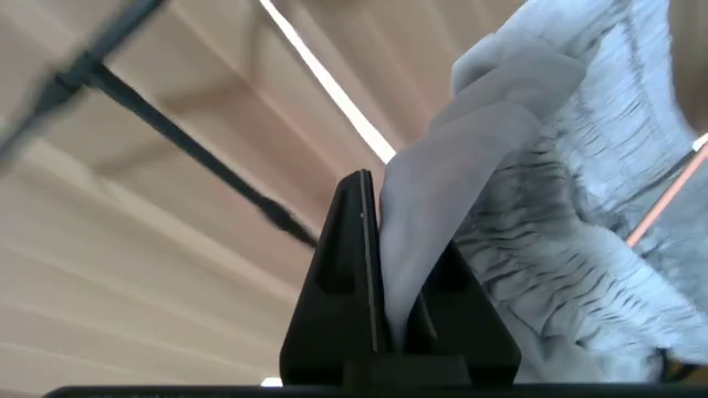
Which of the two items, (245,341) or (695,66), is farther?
(245,341)

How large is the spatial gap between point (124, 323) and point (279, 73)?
29.71 inches

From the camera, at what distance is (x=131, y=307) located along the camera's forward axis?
0.869 meters

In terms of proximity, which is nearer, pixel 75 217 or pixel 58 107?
pixel 58 107

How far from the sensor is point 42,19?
1.485 ft

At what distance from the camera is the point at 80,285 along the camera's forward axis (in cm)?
77.9

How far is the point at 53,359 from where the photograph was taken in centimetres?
92.8

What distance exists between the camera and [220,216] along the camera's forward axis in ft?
2.461

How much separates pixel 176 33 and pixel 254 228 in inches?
16.35

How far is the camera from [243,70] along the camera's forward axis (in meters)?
0.605

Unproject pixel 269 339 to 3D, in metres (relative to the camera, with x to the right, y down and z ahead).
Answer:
(-0.249, 0.441, 1.122)

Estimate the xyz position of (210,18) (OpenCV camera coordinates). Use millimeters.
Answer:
(-203, -264, 528)

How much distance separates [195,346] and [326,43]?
93.5cm

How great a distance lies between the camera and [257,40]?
0.548 m

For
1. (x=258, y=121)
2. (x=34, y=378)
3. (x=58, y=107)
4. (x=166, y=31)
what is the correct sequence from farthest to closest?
(x=34, y=378), (x=258, y=121), (x=166, y=31), (x=58, y=107)

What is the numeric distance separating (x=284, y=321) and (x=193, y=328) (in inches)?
10.13

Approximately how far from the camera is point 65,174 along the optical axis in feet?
2.027

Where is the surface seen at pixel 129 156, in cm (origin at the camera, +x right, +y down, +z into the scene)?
(-37.5, -7.1, 61.5)

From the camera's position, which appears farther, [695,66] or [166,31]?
[695,66]

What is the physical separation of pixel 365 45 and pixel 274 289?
66.1 cm

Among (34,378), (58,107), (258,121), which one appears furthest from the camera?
(34,378)

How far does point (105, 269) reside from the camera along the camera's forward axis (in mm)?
756

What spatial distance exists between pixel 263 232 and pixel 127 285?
0.325 meters
